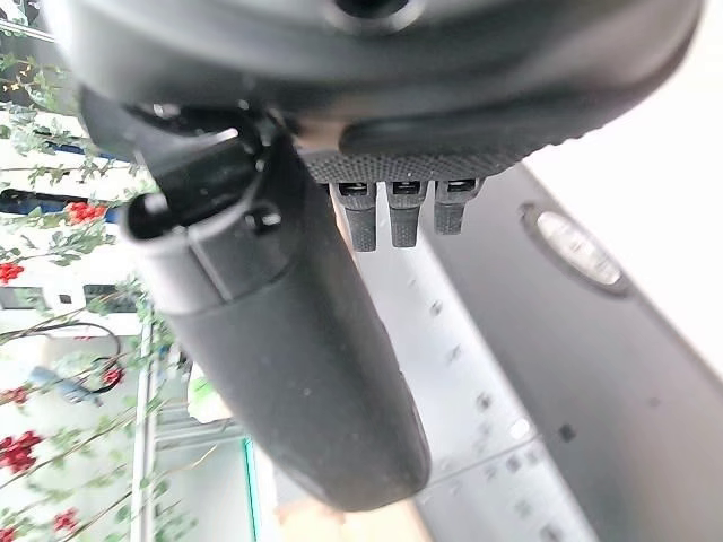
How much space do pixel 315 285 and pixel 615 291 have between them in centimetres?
62.3

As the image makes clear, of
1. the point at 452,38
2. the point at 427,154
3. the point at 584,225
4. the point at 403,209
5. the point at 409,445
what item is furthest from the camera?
the point at 584,225

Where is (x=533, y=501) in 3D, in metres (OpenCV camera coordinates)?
(0.125, 0.158, 0.241)

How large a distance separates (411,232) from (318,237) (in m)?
0.10

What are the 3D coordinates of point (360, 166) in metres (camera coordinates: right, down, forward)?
(0.001, -0.025, 0.074)

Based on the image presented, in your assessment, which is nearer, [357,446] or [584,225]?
[357,446]

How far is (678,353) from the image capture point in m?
0.48

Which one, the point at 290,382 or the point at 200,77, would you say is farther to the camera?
the point at 290,382

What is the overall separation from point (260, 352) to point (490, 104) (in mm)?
55

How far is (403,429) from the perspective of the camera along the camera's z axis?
0.09 meters

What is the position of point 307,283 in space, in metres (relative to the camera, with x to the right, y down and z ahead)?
(-0.009, 0.000, 0.062)

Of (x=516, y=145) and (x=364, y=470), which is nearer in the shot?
(x=516, y=145)

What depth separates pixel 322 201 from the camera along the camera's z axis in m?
0.07

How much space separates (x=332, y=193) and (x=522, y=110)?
7.3 cm

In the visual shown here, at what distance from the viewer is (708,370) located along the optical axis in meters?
0.45

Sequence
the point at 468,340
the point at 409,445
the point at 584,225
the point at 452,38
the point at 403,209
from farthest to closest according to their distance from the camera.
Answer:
the point at 584,225 > the point at 468,340 > the point at 403,209 > the point at 409,445 > the point at 452,38

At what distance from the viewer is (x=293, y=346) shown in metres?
0.07

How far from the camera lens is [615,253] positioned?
0.56 metres

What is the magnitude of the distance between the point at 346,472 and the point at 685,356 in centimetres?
61.1

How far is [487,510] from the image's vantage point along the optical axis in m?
0.27

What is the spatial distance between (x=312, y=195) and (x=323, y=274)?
0.01 metres

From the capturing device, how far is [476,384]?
28.8 cm

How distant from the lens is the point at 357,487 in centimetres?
9.1
